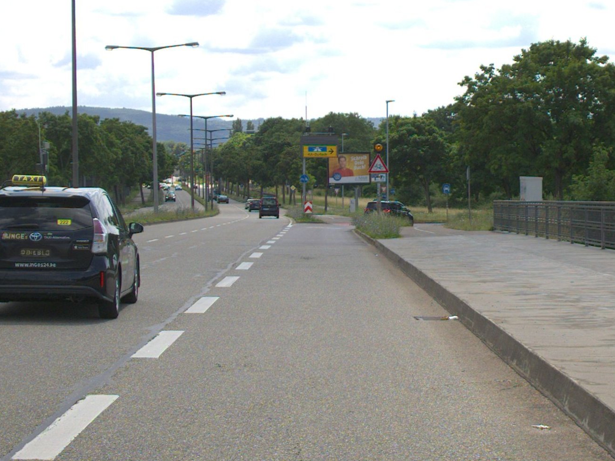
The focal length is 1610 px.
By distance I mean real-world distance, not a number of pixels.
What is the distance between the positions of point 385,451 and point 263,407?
1.93 m

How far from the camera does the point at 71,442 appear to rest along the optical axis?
30.9 feet

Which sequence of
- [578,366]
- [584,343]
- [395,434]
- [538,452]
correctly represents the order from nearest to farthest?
[538,452], [395,434], [578,366], [584,343]

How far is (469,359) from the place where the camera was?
1441 centimetres

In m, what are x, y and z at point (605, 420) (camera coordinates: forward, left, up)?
(10.08, -1.87, -1.18)

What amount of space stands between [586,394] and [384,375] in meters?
2.34

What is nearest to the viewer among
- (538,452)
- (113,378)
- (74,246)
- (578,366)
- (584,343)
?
(538,452)

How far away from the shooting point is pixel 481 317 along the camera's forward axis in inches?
735

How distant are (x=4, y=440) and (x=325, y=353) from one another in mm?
5619

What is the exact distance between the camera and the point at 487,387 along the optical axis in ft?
40.1

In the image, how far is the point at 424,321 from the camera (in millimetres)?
18607

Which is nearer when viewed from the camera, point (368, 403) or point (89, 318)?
point (368, 403)

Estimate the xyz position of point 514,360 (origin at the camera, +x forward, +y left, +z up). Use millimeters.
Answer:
(14377, -1854, -1154)

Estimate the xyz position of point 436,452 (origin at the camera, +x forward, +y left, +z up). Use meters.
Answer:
(9.25, -0.74, -1.26)

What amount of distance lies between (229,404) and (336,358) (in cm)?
324

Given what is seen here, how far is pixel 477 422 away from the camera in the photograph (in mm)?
10478

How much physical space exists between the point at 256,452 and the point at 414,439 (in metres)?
1.11

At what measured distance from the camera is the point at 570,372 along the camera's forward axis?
1180 centimetres

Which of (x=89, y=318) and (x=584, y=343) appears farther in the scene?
(x=89, y=318)

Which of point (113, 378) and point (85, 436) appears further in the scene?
point (113, 378)

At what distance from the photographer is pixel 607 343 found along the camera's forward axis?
13.5 meters

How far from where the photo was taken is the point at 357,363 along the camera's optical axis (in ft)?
46.1

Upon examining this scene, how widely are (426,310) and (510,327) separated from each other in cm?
435
